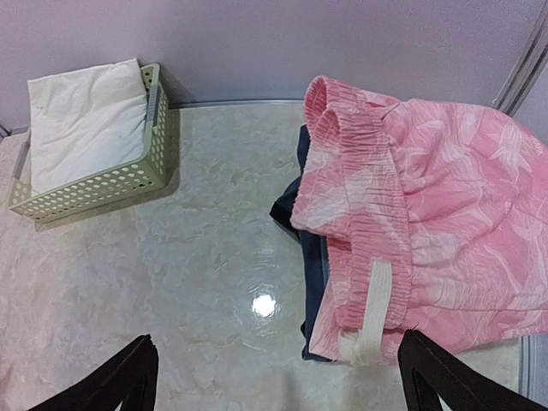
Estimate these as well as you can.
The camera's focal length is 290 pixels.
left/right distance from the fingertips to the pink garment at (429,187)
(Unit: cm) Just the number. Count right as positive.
+11.0
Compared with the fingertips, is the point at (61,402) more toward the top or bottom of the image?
bottom
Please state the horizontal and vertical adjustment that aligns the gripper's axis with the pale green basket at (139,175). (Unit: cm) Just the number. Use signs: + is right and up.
-17.9, -2.9
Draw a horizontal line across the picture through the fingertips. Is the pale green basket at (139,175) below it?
no
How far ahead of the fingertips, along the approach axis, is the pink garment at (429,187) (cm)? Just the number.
11.4
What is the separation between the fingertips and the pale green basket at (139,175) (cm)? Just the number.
33.3
